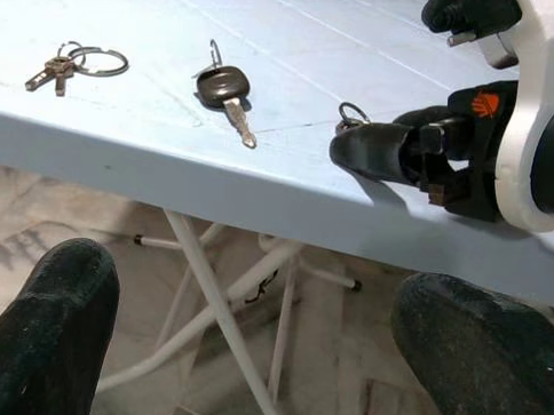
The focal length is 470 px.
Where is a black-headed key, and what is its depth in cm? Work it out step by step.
Pixel: (223, 85)
Edges: (218, 108), (248, 80)
Span in the image = √((248 − 218)² + (108 − 80)²) = 41 px
Physical span ≈ 2.8 cm
Depth = focal length × physical span ÷ span in the image = 470 × 2.8 ÷ 41 = 32.1 cm
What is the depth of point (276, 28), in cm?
42.8
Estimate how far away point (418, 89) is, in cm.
36.6
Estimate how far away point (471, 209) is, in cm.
21.5
